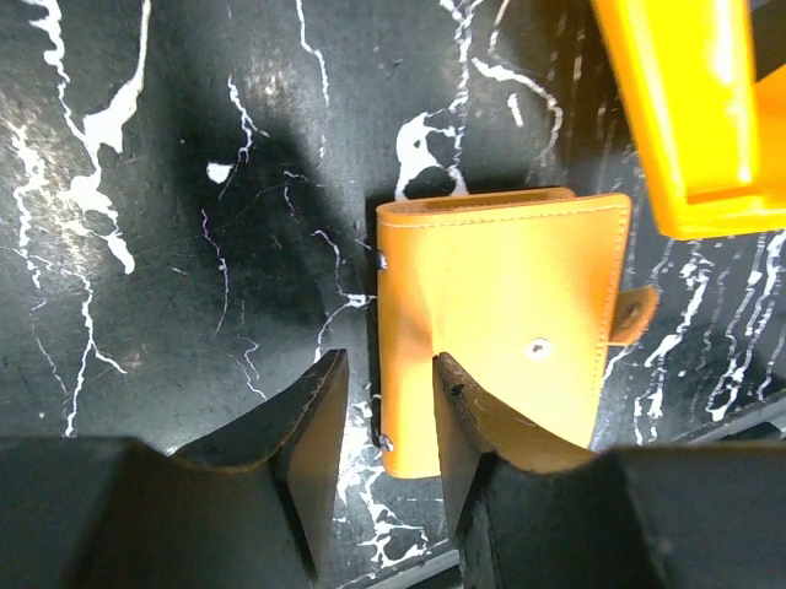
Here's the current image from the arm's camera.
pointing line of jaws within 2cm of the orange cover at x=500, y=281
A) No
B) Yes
A
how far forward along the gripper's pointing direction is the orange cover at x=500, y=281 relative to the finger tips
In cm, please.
1.7cm
